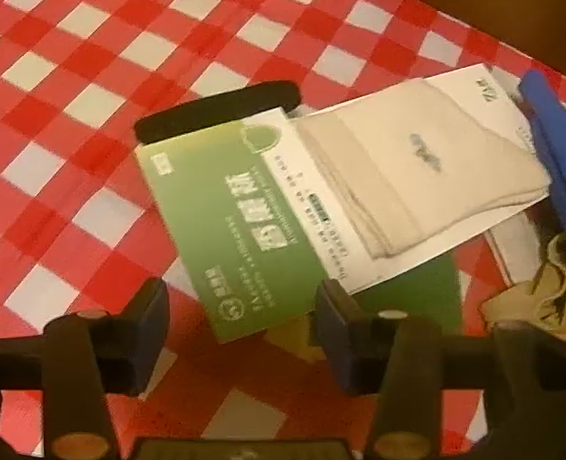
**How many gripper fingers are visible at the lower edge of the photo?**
Two gripper fingers are visible.

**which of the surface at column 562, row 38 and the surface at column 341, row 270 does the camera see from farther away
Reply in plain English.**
the surface at column 562, row 38

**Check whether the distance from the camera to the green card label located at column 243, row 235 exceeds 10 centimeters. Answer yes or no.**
Yes.

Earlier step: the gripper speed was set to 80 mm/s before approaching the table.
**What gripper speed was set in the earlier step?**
The gripper speed was set to 80 mm/s.

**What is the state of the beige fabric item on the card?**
Folded and lying flat.

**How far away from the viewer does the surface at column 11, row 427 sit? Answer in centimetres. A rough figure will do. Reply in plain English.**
21 centimeters.

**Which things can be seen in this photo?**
The photo shows a checked tablecloth, a green and white printed card, a beige fabric item, a dark elongated object, a blue item, a tan item at the right edge and a black gripper.

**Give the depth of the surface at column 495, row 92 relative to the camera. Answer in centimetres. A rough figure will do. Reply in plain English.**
It's 30 centimeters away.

